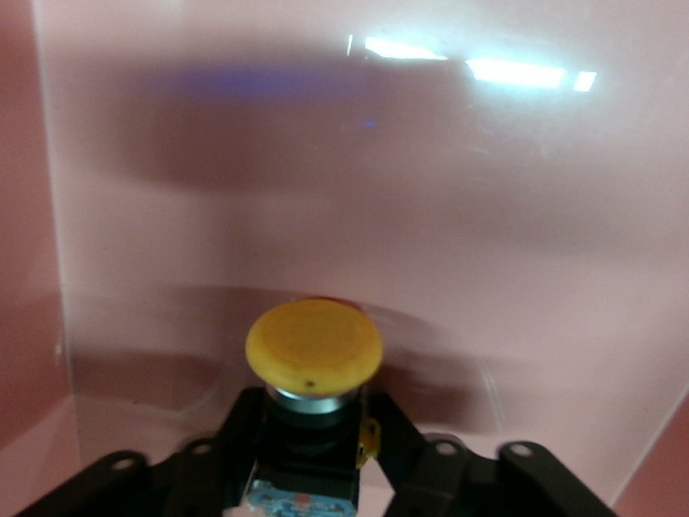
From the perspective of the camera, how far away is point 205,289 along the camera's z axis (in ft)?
0.466

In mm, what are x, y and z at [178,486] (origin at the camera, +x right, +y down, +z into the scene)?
(-39, 53, 96)

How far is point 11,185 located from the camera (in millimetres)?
116

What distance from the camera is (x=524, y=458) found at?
4.04 inches

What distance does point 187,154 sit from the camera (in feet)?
0.408

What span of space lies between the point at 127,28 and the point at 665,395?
0.668ft

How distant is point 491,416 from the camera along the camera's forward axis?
0.152m

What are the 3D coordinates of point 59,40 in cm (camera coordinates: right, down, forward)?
(-8.0, -6.1, 11.4)

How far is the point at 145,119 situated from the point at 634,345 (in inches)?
6.65

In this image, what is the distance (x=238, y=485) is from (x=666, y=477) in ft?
0.471

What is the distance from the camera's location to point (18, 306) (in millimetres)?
129

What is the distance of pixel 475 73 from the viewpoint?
4.30 inches

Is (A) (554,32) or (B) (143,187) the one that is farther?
(B) (143,187)

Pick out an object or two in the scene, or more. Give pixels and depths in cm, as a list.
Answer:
- button [313, 344]: 12.1 cm

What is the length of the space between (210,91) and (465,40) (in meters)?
0.070

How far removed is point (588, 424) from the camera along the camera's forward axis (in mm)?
150

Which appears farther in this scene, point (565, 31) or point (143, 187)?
point (143, 187)
